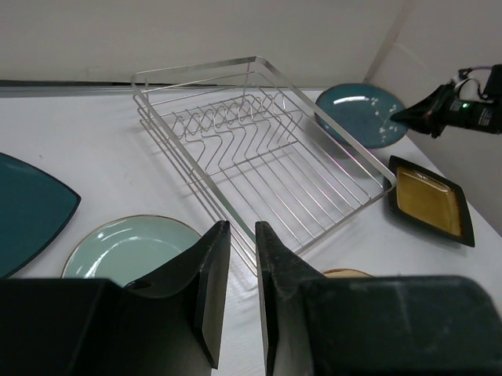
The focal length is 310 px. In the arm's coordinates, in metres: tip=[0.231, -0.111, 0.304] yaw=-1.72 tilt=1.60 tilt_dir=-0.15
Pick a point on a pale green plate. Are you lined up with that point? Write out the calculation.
Pale green plate: at (131, 246)
Spot straight below the gripper: (182, 360)
Gap right in the image ~ -0.092 m
Gap up in the image ~ 0.140 m
Image right, in the arm's axes = (cos(yaw), sin(yaw)) = (cos(-1.72), sin(-1.72)) = (-0.149, -0.989)
Image up, in the arm's axes = (-sin(yaw), cos(yaw)) = (0.989, -0.149)
Move = gap right * image right + gap up * image up = -0.092 * (-0.149, -0.989) + 0.140 * (0.989, -0.149) = (0.152, 0.070) m
New position = tip + move = (0.231, -0.111) + (0.152, 0.070) = (0.383, -0.041) m
Length of the move = sqrt(0.152**2 + 0.070**2) = 0.167 m
Lined up (within 0.02 m)? 0.167 >= 0.02, so no
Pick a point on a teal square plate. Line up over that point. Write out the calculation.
Teal square plate: at (39, 204)
Spot straight below the gripper: (182, 360)
Gap right in the image ~ -0.223 m
Gap up in the image ~ 0.178 m
Image right, in the arm's axes = (cos(yaw), sin(yaw)) = (cos(-1.72), sin(-1.72)) = (-0.149, -0.989)
Image up, in the arm's axes = (-sin(yaw), cos(yaw)) = (0.989, -0.149)
Move = gap right * image right + gap up * image up = -0.223 * (-0.149, -0.989) + 0.178 * (0.989, -0.149) = (0.209, 0.194) m
New position = tip + move = (0.231, -0.111) + (0.209, 0.194) = (0.440, 0.083) m
Length of the move = sqrt(0.209**2 + 0.194**2) = 0.285 m
Lined up already (within 0.02 m)? 0.285 >= 0.02, so no
